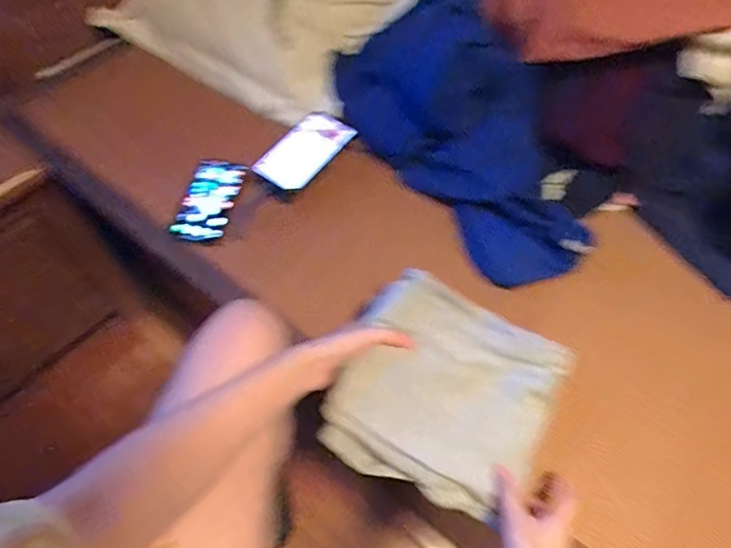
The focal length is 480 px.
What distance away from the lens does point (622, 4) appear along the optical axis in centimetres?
67.9

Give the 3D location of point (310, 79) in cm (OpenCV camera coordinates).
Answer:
(-10.0, -35.6, 88.4)

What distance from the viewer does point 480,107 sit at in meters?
0.759

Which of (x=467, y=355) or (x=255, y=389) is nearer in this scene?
(x=255, y=389)

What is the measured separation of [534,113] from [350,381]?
52.9 centimetres

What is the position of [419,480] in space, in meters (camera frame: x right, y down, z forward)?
(0.059, 0.226, 0.529)

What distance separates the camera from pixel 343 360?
51.8 centimetres

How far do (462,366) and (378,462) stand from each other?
0.461 ft

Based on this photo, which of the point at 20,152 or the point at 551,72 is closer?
the point at 551,72

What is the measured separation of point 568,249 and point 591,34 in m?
0.317

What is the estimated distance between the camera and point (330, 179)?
747 mm

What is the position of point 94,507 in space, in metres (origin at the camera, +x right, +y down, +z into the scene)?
(-0.190, 0.164, 0.340)

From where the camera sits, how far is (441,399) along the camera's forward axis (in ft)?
1.759

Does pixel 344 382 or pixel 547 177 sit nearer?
pixel 344 382

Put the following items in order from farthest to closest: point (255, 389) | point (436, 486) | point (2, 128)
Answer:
point (2, 128)
point (436, 486)
point (255, 389)

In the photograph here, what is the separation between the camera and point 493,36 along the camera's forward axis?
29.52 inches

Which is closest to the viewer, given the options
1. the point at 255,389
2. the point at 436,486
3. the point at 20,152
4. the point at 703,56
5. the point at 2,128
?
the point at 255,389

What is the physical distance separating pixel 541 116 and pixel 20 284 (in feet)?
2.989

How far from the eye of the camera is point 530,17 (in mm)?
710

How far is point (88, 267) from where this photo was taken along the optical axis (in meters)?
0.902

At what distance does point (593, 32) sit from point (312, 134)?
0.441 meters

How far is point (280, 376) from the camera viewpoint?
47.9 centimetres

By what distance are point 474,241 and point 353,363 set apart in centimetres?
29.9
